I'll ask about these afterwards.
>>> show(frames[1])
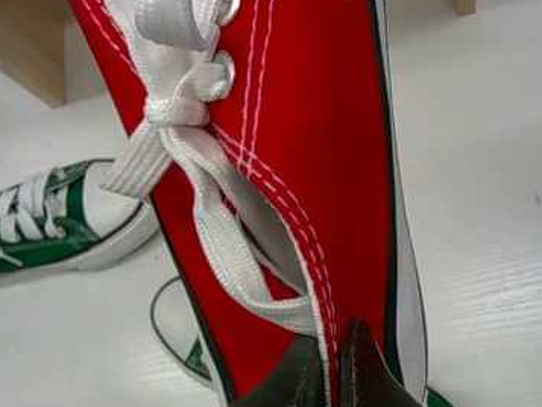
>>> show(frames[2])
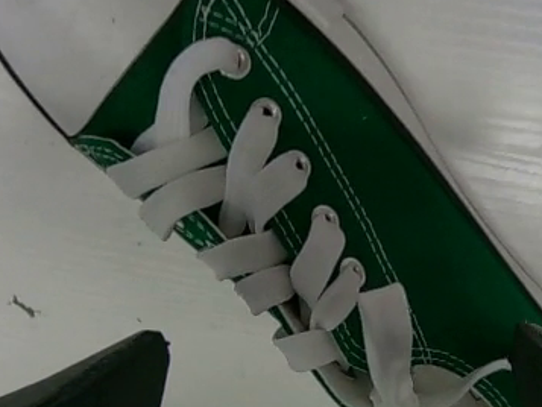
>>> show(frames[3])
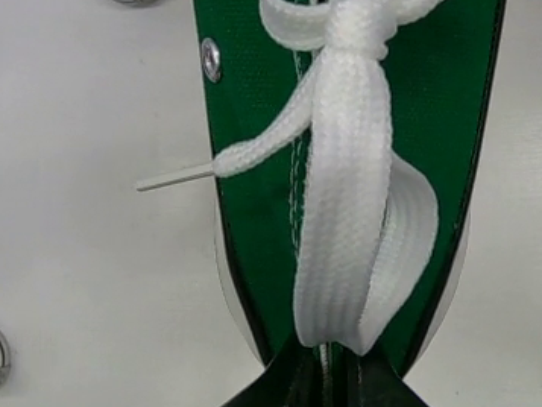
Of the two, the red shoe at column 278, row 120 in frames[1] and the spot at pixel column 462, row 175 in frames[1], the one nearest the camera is the red shoe at column 278, row 120 in frames[1].
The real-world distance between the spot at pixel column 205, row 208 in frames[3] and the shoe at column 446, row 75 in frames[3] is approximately 35 centimeters.
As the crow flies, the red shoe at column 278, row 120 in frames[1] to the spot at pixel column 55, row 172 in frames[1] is 42 centimeters.
